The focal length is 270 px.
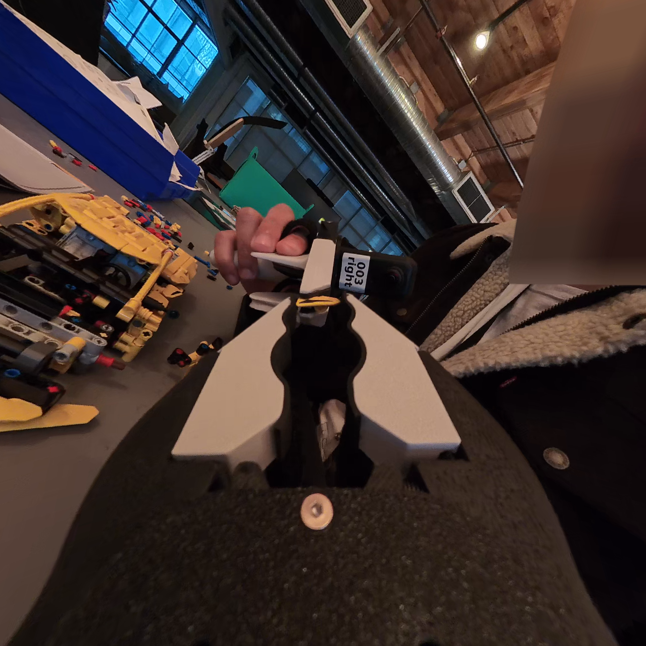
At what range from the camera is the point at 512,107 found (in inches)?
102.07

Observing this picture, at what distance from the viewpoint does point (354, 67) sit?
3072 millimetres

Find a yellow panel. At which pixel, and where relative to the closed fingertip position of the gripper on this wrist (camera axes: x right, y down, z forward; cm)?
[45,416], offset (-13.6, 6.0, -2.0)

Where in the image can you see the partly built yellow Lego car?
(91, 252)

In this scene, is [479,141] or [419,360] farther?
[479,141]

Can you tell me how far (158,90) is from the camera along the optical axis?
491.0 centimetres

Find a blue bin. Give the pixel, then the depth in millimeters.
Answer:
(87, 115), 428 millimeters

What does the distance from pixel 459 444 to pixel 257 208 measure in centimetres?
152.7

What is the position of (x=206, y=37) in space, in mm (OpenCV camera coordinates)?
(-2118, -5193, 4924)

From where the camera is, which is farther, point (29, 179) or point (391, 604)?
point (29, 179)

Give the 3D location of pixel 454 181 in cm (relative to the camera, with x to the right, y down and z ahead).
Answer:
(173.5, -187.3, 358.9)

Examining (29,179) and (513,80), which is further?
(513,80)

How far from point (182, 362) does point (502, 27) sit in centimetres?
398.8

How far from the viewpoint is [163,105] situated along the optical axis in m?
4.829

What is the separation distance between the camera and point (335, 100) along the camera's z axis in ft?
15.292

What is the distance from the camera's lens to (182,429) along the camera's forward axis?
2.69 inches

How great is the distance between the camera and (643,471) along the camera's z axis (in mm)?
165

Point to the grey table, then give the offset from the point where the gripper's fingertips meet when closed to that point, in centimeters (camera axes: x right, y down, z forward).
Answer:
(70, 471), offset (-12.1, 8.5, -2.3)

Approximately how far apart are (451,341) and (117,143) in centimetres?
59.6

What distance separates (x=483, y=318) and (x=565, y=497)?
16.4cm

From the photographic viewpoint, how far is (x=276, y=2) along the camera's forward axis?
4021 mm
